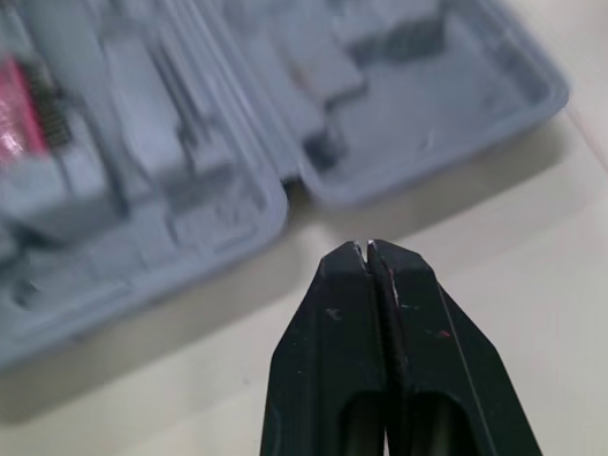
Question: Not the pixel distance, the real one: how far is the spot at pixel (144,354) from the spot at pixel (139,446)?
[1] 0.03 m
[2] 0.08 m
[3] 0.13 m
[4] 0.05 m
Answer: [1]

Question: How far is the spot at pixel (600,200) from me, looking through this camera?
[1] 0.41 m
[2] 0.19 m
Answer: [2]

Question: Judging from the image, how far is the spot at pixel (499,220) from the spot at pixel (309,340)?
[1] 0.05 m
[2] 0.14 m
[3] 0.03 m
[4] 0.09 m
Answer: [2]

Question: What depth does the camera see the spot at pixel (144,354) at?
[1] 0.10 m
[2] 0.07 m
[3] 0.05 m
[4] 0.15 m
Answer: [4]

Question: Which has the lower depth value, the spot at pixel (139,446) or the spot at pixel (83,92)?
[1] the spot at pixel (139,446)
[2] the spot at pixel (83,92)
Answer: [1]

